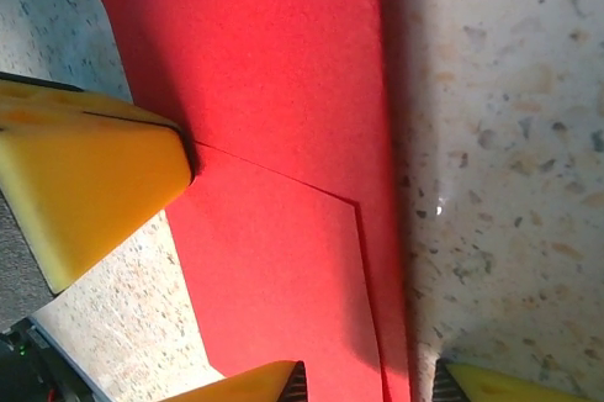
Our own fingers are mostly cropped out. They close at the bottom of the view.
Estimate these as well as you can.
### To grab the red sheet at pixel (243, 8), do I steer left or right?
Left

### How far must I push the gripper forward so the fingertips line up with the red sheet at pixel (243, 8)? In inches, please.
Roughly 1 inch

